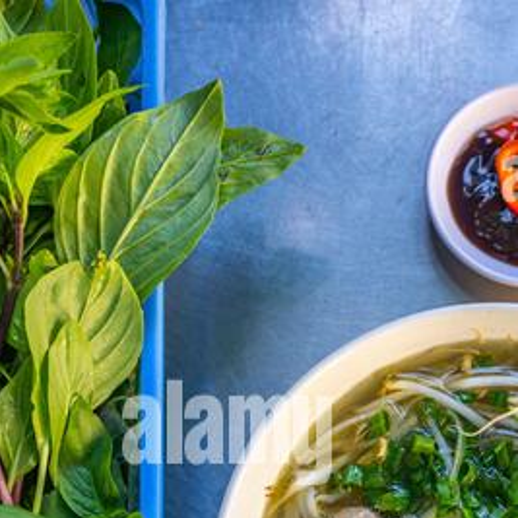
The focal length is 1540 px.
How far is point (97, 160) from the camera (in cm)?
49.1
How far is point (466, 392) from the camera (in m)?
0.54
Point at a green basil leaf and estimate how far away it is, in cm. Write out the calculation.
Position in the image: (146, 189)
Edge pixels: (88, 264), (222, 90)
Size in pixels = √((222 − 88)² + (264 − 90)²) = 220 px
Real size ≈ 7.1 cm
Distance from the camera = focal length × real size / size in pixels = 1540 × 7.1 / 220 = 49.7 cm
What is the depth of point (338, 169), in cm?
60.3
